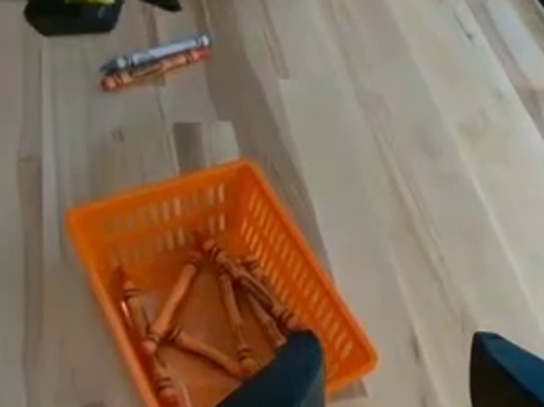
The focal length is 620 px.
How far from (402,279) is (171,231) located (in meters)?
0.155

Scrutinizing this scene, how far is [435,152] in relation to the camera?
490 millimetres

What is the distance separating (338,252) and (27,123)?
0.765 feet

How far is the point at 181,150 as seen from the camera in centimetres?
45.7

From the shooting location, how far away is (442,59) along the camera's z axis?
0.566 m

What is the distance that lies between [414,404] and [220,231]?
164mm

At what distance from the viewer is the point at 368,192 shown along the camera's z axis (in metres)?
0.455

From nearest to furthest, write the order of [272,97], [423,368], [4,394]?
[4,394]
[423,368]
[272,97]

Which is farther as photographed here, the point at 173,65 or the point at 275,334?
the point at 173,65

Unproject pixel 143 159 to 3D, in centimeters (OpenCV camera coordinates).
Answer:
(-8.8, -2.9, 44.6)

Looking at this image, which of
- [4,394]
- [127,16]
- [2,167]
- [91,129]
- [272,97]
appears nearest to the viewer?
[4,394]

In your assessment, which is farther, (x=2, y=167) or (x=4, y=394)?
(x=2, y=167)

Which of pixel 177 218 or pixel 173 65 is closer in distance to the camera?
pixel 177 218

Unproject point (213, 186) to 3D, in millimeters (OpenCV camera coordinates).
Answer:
(-34, -10, 378)

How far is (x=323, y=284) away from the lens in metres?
0.333

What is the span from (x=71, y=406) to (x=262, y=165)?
21.0 centimetres

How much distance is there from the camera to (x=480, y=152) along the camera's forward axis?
1.632ft

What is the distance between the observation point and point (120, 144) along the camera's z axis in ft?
1.485

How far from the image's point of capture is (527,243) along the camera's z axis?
0.442 m

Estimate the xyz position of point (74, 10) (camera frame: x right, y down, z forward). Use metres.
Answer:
(-0.109, -0.108, 0.371)

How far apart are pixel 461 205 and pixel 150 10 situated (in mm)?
308

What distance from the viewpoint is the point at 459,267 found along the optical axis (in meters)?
0.421

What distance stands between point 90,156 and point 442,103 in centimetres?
29.0
